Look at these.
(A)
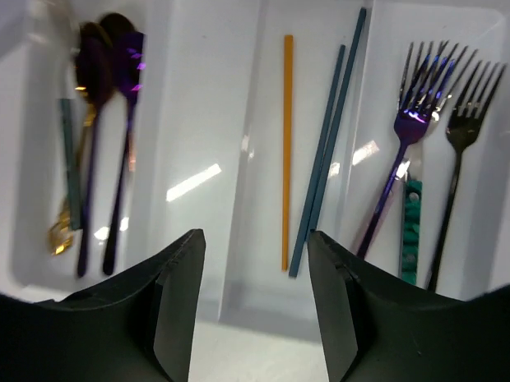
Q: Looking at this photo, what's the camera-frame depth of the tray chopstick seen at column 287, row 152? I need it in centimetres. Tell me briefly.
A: I'd say 25.9 cm.
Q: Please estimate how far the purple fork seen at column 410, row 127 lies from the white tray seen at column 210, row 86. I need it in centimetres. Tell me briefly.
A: Just about 15.9 cm.
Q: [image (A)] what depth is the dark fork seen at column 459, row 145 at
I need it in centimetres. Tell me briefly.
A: About 24.0 cm from the camera.
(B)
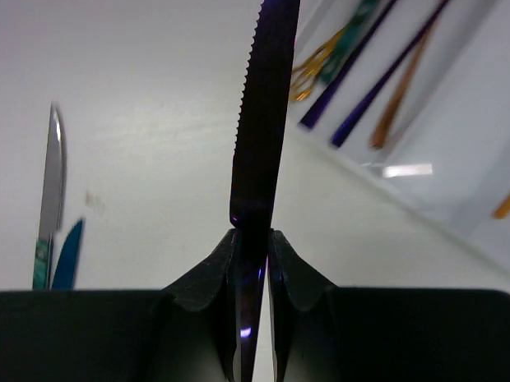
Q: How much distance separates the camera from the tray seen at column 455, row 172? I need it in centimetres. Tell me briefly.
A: I'd say 25.0 cm.
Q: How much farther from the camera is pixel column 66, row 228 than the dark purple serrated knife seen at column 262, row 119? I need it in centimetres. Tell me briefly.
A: The gap is 15.5 cm.
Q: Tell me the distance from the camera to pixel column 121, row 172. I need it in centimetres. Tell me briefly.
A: Around 27.8 cm.
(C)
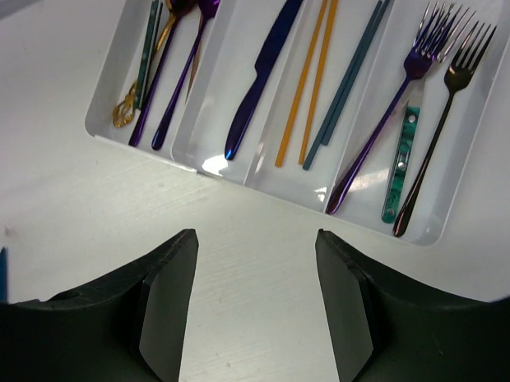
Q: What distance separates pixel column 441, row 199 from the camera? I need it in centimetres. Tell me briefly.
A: I'd estimate 31.0 cm.
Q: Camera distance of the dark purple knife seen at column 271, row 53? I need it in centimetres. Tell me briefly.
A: Depth: 33.8 cm.
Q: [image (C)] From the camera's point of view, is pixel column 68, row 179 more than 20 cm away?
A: Yes
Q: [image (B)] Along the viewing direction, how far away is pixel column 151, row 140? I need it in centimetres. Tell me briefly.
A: 27.3 cm.
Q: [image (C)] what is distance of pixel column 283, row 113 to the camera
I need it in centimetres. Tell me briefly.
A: The camera is 33.8 cm from pixel column 283, row 113.
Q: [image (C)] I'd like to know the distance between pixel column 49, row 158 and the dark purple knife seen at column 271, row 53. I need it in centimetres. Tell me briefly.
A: Around 28.5 cm.
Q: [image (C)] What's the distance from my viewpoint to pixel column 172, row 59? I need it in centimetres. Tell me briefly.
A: 35.8 cm or so.
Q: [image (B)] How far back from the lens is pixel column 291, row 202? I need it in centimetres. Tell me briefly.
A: Roughly 26.6 cm from the viewpoint.
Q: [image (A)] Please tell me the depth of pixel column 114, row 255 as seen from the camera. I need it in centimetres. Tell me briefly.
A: I'd say 28.8 cm.
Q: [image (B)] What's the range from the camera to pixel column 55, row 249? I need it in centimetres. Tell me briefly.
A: I'd estimate 28.8 cm.
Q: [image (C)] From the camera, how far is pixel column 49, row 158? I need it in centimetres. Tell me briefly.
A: Close to 38.1 cm.
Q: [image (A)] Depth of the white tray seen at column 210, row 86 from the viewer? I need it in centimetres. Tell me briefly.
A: The depth is 26.7 cm.
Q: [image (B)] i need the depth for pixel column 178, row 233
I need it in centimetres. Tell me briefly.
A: It's about 27.7 cm away.
